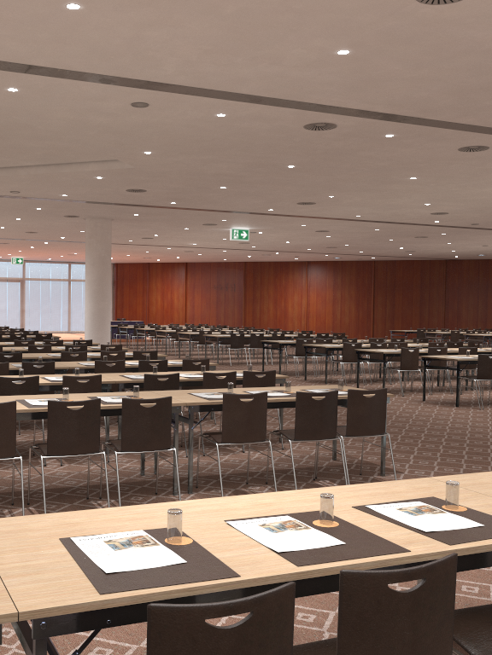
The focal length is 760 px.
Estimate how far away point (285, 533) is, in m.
2.863
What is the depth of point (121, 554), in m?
2.636
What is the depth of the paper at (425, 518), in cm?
312.7
